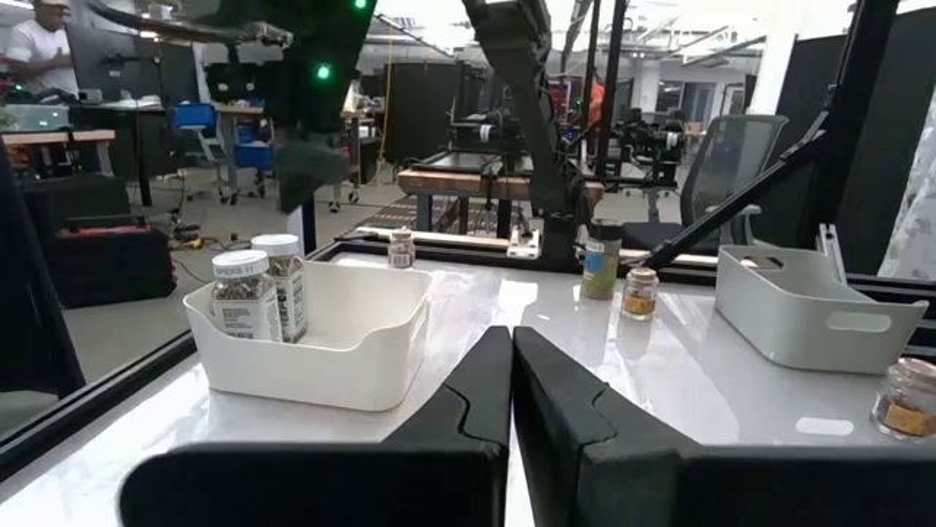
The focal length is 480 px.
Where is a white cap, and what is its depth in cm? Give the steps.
Position in the image: (239, 264)
Edges: (214, 266), (268, 262)
Size in the image = sqrt((268 - 214)^2 + (266 - 262)^2) = 54 px
Physical size: about 4.3 cm
Depth = focal length * physical size / size in the image = 480 * 4.3 / 54 = 38.2 cm
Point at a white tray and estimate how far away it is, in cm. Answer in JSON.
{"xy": [810, 322], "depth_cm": 45.7}
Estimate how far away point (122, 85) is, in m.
3.602
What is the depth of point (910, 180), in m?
2.478
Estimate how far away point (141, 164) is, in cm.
367.1
